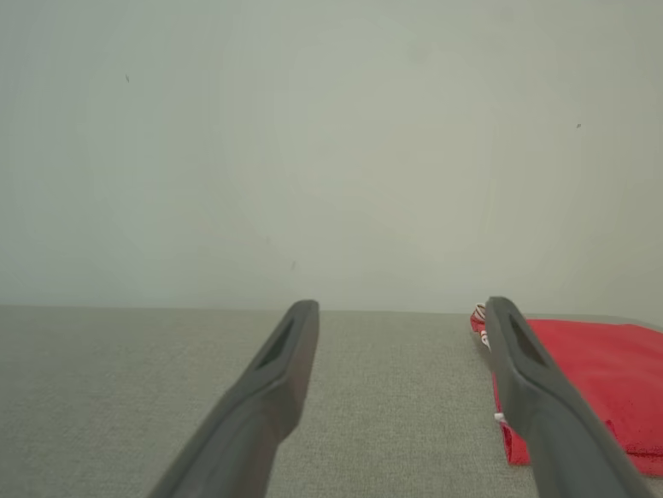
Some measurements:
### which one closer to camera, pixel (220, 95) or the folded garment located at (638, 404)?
The folded garment located at (638, 404).

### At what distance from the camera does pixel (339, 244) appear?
~609 millimetres.

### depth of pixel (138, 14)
~578 millimetres.

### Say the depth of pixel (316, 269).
~625 millimetres.

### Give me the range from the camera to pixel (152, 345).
~409 millimetres.

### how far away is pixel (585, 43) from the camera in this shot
~485 millimetres.

